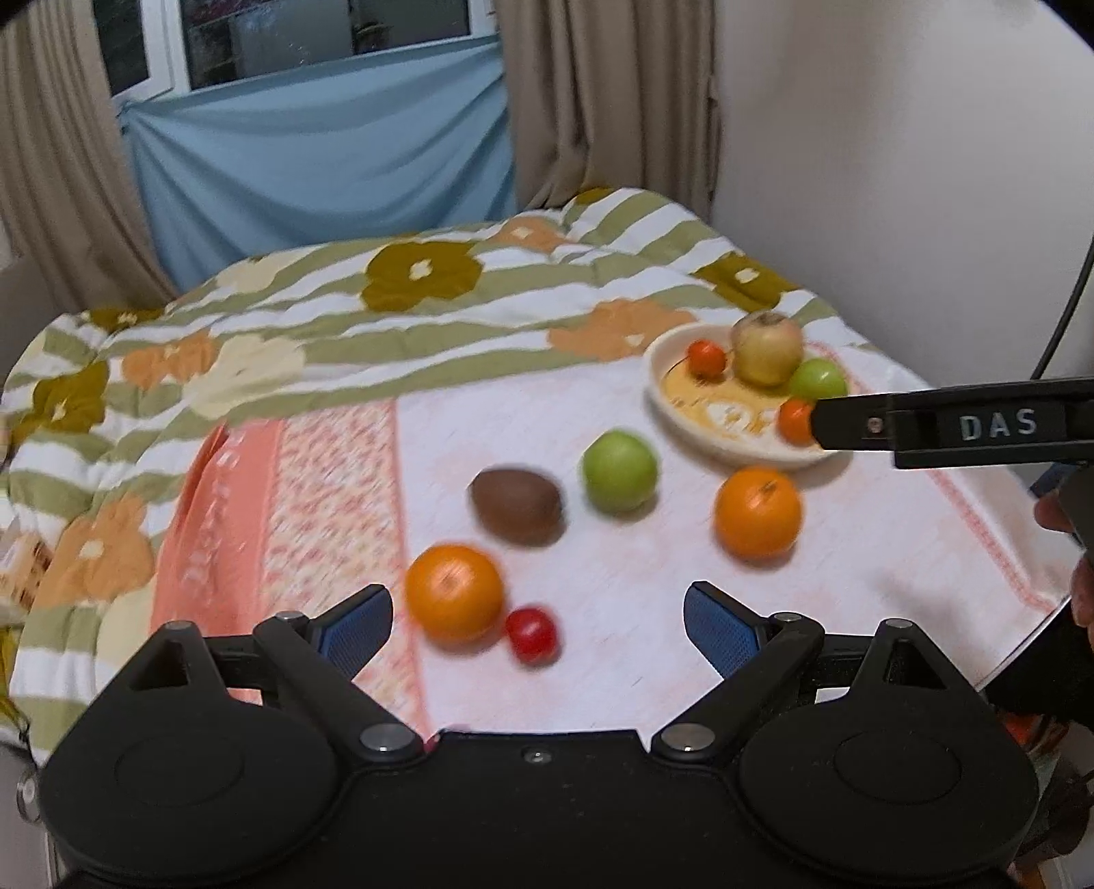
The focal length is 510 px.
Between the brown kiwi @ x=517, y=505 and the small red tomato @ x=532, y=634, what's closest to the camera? The small red tomato.
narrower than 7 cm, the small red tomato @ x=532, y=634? Yes.
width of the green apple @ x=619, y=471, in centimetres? 5.3 cm.
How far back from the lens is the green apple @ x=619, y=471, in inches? 12.8 in.
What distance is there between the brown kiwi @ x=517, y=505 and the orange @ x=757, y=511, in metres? 0.151 m.
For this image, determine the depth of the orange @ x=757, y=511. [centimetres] 29.3 cm.
